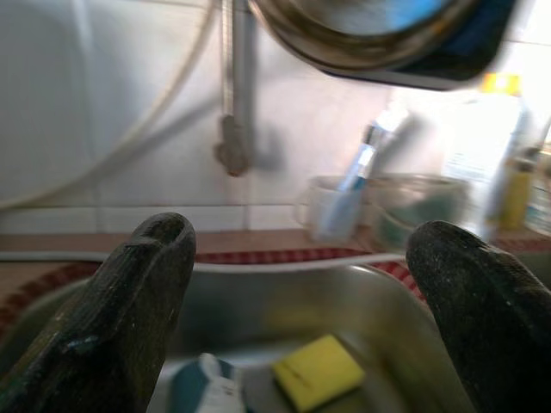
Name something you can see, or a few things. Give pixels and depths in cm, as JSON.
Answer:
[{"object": "sponge", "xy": [317, 371], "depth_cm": 42.4}]

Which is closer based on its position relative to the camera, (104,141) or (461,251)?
(461,251)

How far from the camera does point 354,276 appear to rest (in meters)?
0.435

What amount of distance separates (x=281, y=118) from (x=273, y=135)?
2.4 centimetres

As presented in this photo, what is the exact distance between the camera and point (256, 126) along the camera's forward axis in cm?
44.4

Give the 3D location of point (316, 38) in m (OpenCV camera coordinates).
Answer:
(0.042, -0.181, 0.373)

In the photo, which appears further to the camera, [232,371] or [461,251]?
[232,371]

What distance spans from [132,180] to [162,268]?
39.1 cm

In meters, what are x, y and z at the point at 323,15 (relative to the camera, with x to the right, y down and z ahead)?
(0.047, -0.195, 0.355)

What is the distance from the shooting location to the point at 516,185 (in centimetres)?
53.6

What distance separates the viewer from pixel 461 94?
48.0 cm

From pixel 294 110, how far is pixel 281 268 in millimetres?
201

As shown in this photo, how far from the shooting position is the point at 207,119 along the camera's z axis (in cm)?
42.6

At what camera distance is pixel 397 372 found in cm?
40.2

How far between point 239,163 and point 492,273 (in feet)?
1.079

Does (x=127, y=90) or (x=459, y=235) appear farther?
(x=127, y=90)

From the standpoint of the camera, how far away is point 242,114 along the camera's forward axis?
1.427 feet

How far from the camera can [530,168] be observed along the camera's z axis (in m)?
0.539
